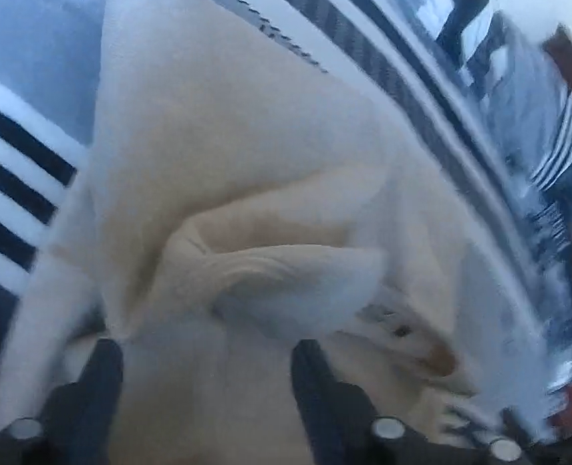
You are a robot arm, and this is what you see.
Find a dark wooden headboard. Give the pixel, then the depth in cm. I'd need a view that shows the dark wooden headboard, and this one doesn't.
